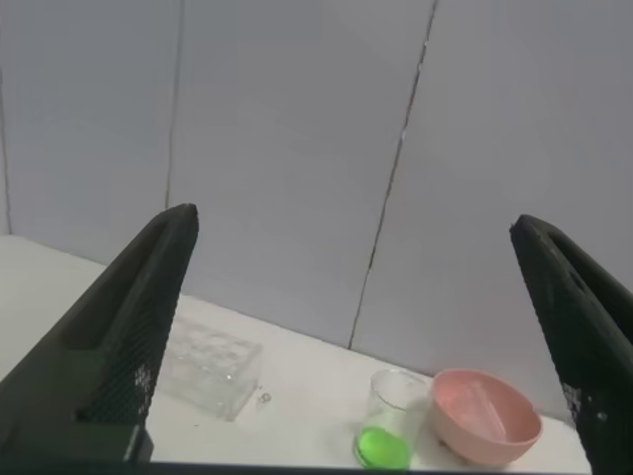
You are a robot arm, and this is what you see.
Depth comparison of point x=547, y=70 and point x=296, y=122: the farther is point x=296, y=122.
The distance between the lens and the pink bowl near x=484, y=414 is 24.6 inches.
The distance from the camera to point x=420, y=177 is 25.9 inches.
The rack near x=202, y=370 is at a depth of 24.1 inches.
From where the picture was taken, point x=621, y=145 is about 22.4 inches away.
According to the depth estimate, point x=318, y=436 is 22.4 inches from the camera.
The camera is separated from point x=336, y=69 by 25.7 inches.
